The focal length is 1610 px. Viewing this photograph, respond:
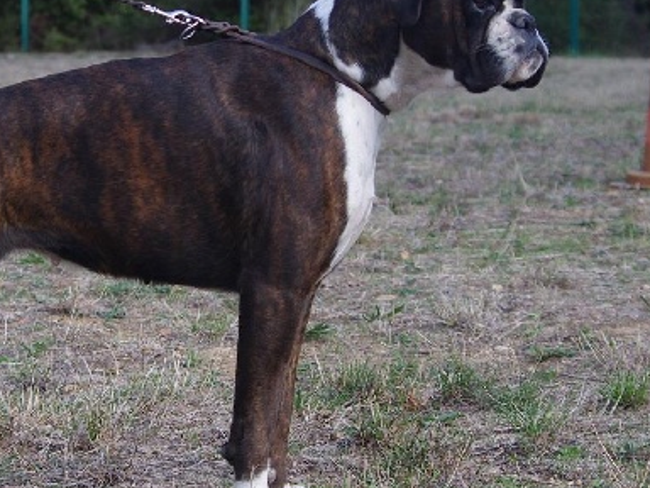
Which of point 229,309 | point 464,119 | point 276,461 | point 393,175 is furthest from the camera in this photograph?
point 464,119

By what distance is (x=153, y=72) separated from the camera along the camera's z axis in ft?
13.8

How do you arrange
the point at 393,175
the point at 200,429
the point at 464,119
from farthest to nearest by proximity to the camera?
the point at 464,119
the point at 393,175
the point at 200,429

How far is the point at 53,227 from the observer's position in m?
4.06

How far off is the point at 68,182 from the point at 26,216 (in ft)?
0.45

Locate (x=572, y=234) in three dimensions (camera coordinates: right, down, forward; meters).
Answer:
(1.22, -0.05, 8.07)

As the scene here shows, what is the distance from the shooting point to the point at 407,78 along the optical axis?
14.0ft

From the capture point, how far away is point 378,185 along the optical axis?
379 inches

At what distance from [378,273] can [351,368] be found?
1.99 meters

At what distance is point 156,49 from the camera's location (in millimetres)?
23536

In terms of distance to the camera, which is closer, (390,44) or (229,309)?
(390,44)

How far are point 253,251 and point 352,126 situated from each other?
0.41m

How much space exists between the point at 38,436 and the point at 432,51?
162cm

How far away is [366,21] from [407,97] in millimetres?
237

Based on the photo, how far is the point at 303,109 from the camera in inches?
161

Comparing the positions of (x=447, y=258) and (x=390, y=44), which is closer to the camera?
(x=390, y=44)

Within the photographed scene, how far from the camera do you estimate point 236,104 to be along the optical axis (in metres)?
4.12

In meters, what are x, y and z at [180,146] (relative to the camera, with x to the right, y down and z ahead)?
(-0.37, -0.25, 4.11)

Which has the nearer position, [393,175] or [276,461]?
[276,461]

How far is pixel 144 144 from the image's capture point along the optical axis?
13.4 feet

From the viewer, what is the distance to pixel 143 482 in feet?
14.3

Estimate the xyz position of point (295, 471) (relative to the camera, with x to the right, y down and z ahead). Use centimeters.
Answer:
(-8, 63, 447)

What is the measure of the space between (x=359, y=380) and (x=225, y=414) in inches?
18.2
